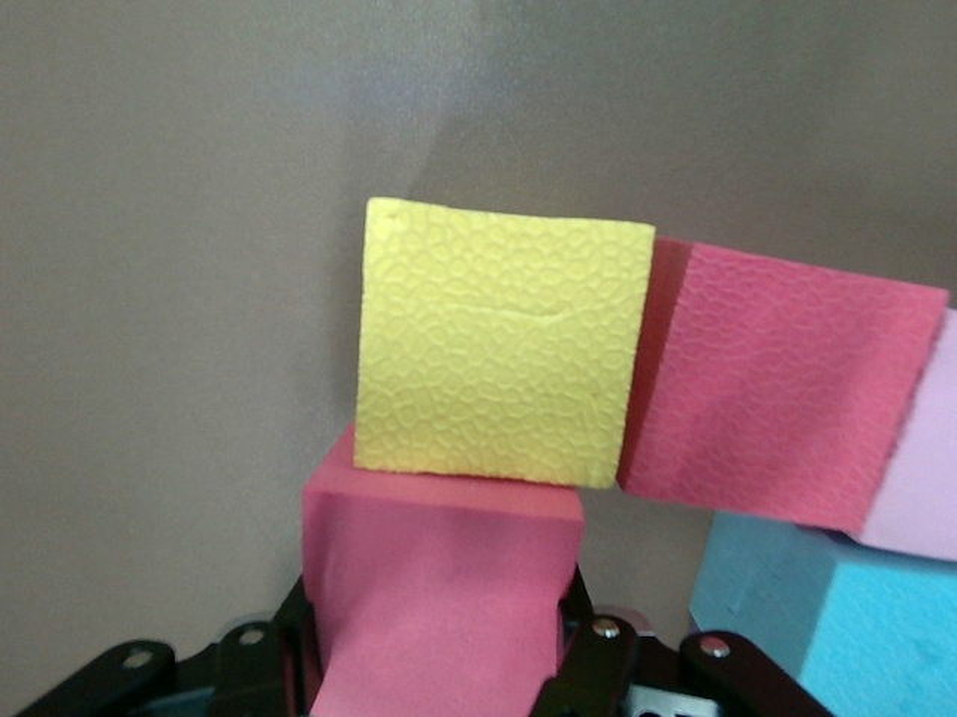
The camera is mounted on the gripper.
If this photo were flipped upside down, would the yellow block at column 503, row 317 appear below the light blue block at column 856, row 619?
Yes.
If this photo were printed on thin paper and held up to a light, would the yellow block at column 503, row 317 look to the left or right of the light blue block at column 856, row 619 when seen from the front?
Left.
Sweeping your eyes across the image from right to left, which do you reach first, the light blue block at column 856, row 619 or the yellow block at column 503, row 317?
The light blue block.
